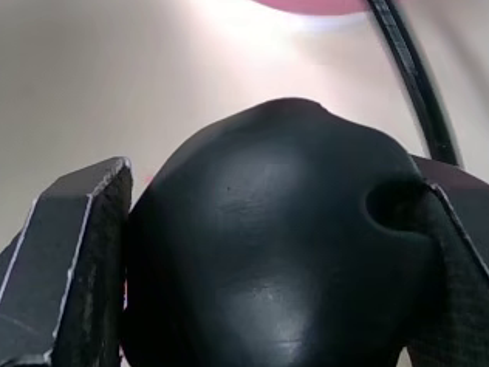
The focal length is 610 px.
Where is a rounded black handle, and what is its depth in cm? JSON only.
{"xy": [280, 277], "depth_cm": 7.2}
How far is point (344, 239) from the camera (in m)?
0.07
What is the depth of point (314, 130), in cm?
8.5
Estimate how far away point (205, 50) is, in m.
0.30
